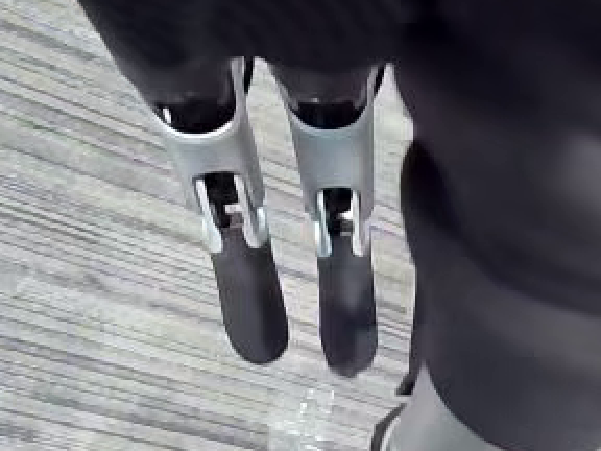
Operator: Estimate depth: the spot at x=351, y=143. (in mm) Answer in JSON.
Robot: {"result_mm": 124}
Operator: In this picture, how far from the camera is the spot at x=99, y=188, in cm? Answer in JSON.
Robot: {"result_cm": 62.1}
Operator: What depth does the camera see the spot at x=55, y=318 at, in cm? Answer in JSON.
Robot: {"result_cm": 58.0}
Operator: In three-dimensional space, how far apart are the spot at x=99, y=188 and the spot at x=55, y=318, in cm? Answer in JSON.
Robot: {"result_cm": 12.1}
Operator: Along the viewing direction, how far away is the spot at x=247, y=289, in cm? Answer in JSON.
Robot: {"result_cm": 16.3}
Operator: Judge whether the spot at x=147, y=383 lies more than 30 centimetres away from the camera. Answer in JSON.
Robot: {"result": true}
